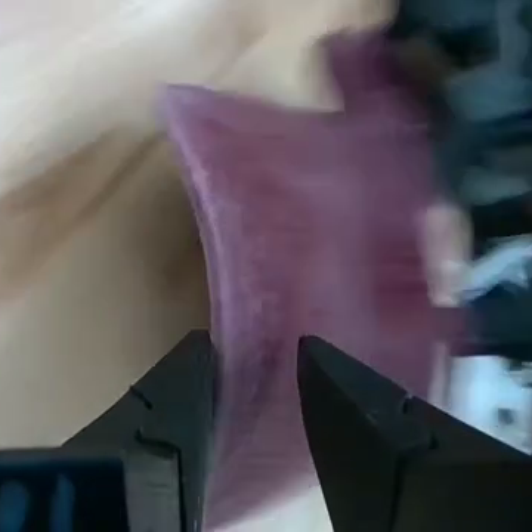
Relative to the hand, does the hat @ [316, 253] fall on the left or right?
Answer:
The hat @ [316, 253]? right.
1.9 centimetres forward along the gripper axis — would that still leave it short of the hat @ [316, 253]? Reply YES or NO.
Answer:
YES.
